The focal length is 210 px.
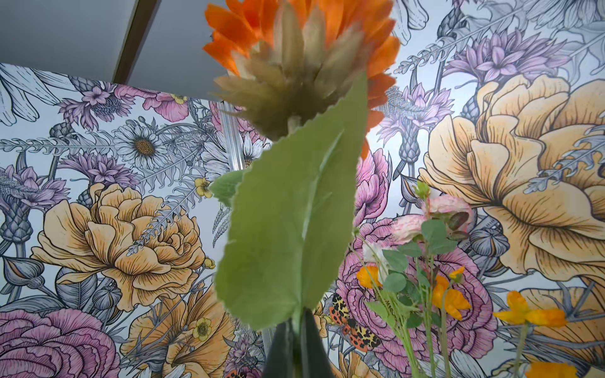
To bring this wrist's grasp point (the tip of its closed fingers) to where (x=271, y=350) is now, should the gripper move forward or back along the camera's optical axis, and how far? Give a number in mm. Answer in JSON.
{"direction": "back", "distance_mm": 24}

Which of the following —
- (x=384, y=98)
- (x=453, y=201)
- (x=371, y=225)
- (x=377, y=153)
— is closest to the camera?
(x=384, y=98)

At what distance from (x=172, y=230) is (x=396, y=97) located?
653mm

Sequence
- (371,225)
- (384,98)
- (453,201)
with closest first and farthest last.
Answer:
(384,98) < (453,201) < (371,225)

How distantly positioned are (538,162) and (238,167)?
737mm

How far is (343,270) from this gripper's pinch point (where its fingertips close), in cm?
52.3

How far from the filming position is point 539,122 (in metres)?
0.321

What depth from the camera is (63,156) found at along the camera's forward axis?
46.3 cm

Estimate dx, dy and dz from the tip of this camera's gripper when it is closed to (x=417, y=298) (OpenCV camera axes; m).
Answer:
(0.211, 0.115, 0.275)

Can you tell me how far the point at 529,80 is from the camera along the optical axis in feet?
1.055

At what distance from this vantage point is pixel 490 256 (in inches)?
14.95

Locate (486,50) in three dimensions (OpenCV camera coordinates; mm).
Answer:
(310, -225, 347)

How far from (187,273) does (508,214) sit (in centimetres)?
75.4

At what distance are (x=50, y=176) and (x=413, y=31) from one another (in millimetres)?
788

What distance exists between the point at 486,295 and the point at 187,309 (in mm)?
719

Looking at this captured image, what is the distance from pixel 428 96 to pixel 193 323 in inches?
31.31

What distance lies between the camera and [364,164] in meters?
0.505

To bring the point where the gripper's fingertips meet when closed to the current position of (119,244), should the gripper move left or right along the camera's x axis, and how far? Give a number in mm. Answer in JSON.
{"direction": "left", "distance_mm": 436}

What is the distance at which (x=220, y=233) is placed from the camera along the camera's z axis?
712 mm

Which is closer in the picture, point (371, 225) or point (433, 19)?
point (433, 19)

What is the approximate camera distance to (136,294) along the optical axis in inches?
20.99

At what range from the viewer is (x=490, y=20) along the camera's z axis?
13.35 inches

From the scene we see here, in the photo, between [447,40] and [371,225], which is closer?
[447,40]

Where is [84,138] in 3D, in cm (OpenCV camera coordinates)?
(-49.3, -12.7, 49.0)

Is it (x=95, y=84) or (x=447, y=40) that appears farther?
(x=95, y=84)

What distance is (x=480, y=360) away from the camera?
409mm

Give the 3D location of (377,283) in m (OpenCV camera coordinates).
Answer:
(0.188, 0.190, 0.497)
